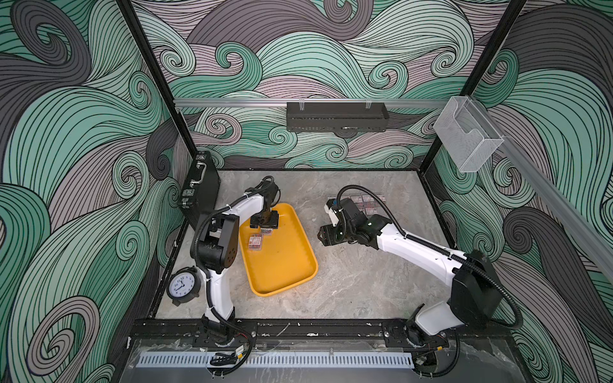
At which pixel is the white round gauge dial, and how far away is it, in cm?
(183, 284), 82.9 cm
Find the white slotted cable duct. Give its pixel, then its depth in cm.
(278, 359), 71.3 cm
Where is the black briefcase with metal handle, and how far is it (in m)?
(197, 202), 0.868 m
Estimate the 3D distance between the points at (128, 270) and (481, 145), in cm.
121.8
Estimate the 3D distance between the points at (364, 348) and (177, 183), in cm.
97.6
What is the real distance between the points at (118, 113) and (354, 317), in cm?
99.8
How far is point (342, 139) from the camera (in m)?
1.148
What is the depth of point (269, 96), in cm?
97.2
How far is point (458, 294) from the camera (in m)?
0.438
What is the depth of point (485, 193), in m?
0.867
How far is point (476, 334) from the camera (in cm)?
75.8
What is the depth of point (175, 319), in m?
0.784
